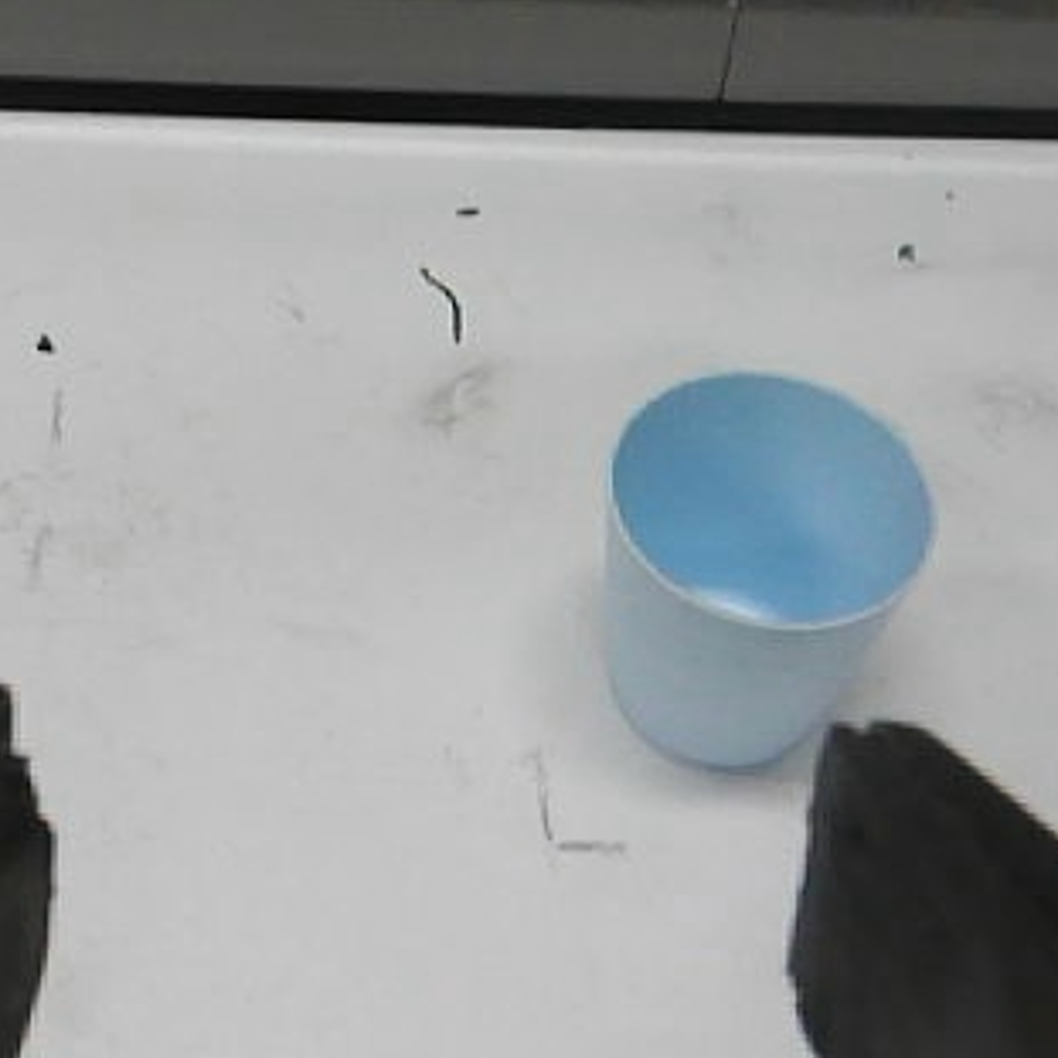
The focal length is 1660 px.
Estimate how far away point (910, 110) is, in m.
0.60
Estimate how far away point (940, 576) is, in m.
0.47
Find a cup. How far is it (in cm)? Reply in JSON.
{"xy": [770, 511], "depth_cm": 43.4}
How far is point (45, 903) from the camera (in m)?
0.11
